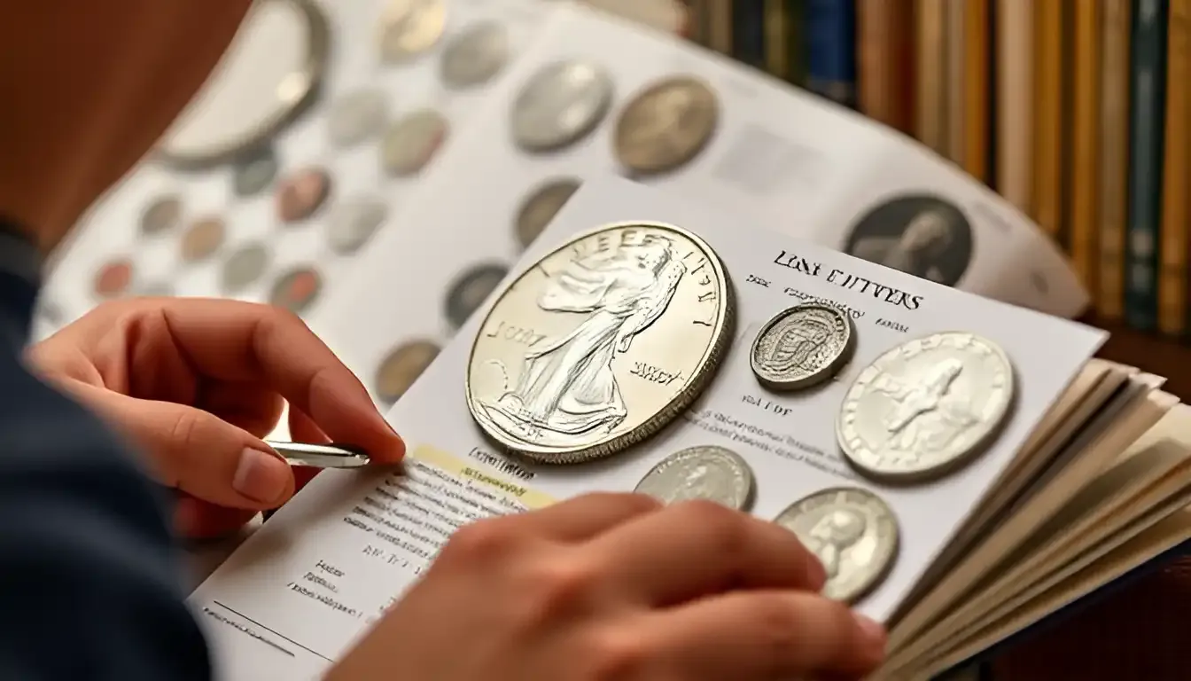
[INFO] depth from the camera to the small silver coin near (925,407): 58.0 cm
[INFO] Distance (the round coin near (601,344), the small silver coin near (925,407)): 10.7 cm
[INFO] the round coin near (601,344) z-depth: 63.7 cm
